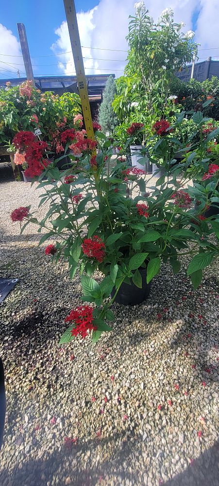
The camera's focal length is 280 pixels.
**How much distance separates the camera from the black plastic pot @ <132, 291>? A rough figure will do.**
It's 1.11 meters away.

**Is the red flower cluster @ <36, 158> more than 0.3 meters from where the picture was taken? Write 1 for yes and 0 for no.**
1

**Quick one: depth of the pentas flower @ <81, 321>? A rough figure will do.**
Approximately 0.73 meters.

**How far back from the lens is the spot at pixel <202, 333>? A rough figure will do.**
Approximately 1.02 meters.

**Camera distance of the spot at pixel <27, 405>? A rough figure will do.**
About 0.86 meters.

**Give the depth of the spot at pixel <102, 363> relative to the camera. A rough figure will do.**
The depth is 0.95 meters.

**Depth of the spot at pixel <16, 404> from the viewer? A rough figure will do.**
Maybe 0.87 meters.

